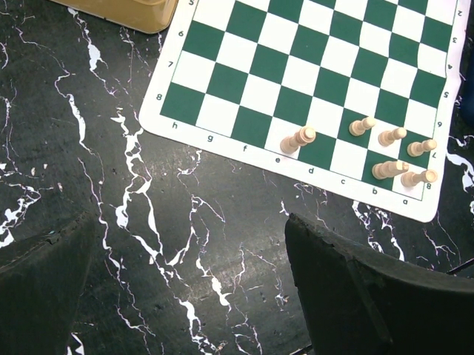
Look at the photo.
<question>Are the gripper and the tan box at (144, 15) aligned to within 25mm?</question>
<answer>No</answer>
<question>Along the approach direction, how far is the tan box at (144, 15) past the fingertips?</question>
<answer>228mm</answer>
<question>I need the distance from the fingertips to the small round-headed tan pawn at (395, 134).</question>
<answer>283mm</answer>
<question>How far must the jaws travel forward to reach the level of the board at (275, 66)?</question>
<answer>231mm</answer>
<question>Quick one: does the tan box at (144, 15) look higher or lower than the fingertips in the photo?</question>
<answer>Higher</answer>
